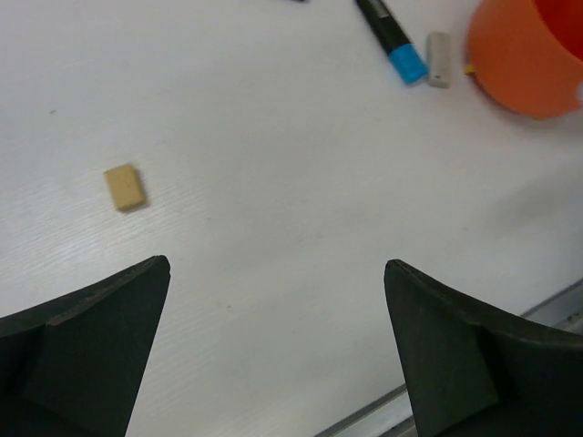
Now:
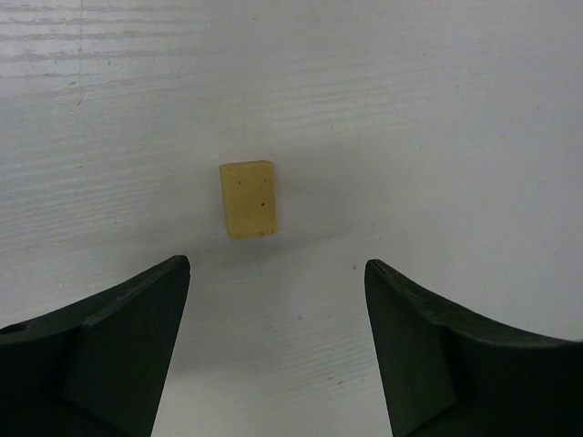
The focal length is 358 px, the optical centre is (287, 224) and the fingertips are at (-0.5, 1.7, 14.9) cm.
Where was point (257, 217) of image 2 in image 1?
[129, 193]
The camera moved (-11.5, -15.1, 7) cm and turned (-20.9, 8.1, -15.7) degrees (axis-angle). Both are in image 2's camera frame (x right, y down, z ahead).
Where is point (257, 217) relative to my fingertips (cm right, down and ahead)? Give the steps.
Same point in image 1: (129, 193)
Lens distortion: small
Without the rotation = (129, 193) rotated by (20.9, -8.1, 15.7) degrees = (75, -19)
Parallax in y = -19 - 217 = -236 px
Pixels from centre = -19 - 224 = -243 px
Depth = (focal length * move down - pixels from centre * move ahead) / parallax = (358 * (-15.1) - (-243) * 7) / (-236) = (-5405.8 - (-1701)) / (-236) = -3704.8 / (-236) = 15.7 cm
Right of the camera = (x - centre x) * depth / focal length = (257 - 287) * 15.7 / 358 = -1.3 cm
Down from the camera = (y - centre y) * depth / focal length = (217 - 224) * 15.7 / 358 = -0.3 cm
From the fingertips = (right, down, depth) - fingertips = (-1.3, -0.3, 15.7) - (-0.5, 1.7, 14.9) = (-0.8, -2.0, 0.8) cm
Is that point where the fingertips would close? no
